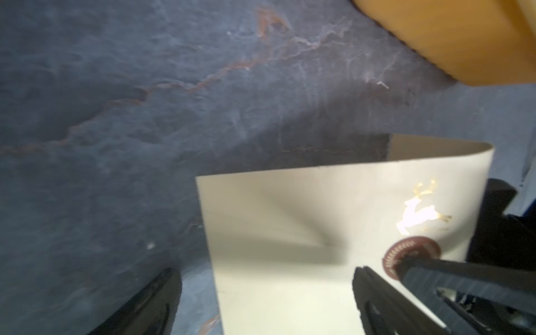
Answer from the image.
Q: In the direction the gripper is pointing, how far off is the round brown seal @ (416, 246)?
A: 1.4 cm
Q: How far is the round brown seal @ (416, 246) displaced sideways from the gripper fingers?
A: 8.6 cm to the right
